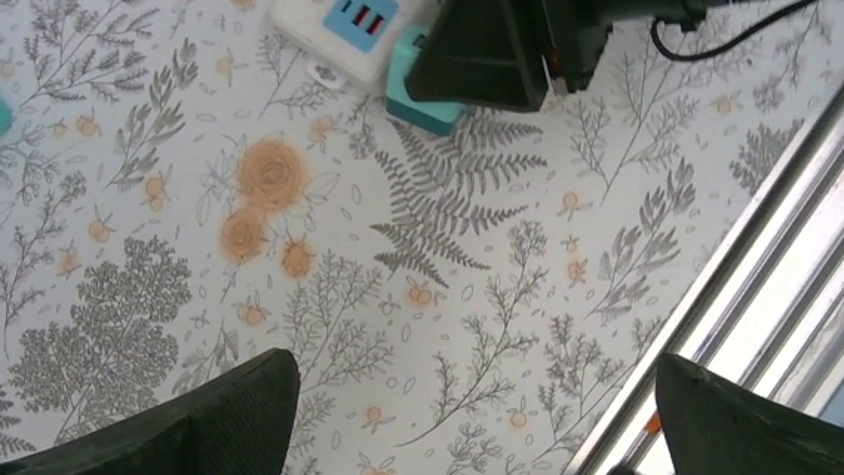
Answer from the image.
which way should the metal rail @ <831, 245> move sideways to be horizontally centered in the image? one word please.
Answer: Left
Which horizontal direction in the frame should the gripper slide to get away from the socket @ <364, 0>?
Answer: Right
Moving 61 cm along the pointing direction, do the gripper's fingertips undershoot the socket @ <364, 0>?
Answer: No
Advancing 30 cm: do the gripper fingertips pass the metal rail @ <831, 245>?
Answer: Yes
